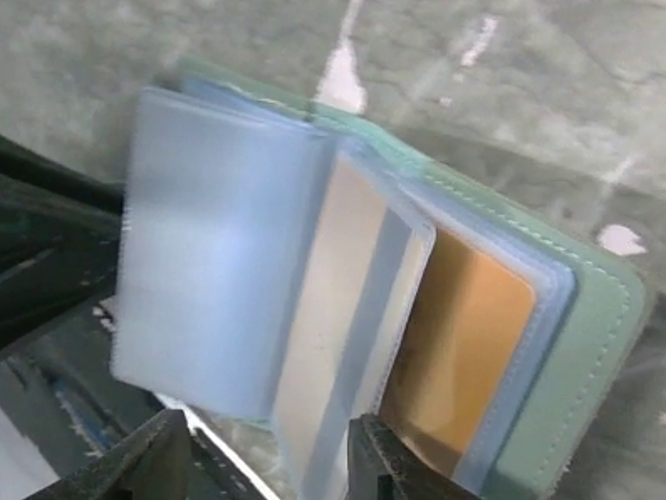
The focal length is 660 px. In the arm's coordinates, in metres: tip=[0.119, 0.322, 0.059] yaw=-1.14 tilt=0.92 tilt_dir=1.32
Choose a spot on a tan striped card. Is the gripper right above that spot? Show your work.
Tan striped card: pixel (351, 306)
Going straight down, the gripper lands at: (338, 393)
Error right in the picture ≈ 0.000 m
Error up in the picture ≈ 0.022 m
Picture right, in the arm's axes = (cos(yaw), sin(yaw)) = (cos(-1.14), sin(-1.14)) = (0.418, -0.909)
Picture up, in the arm's axes = (-sin(yaw), cos(yaw)) = (0.909, 0.418)
Move = error right × picture right + error up × picture up = 0.000 × (0.418, -0.909) + 0.022 × (0.909, 0.418) = (0.020, 0.009) m
Target = tip + move = (0.119, 0.322) + (0.020, 0.009) = (0.139, 0.331) m
Length of the move = √(0.020² + 0.009²) = 0.022 m
Lined up (within 0.02 m)? 0.022 ≥ 0.02, so no
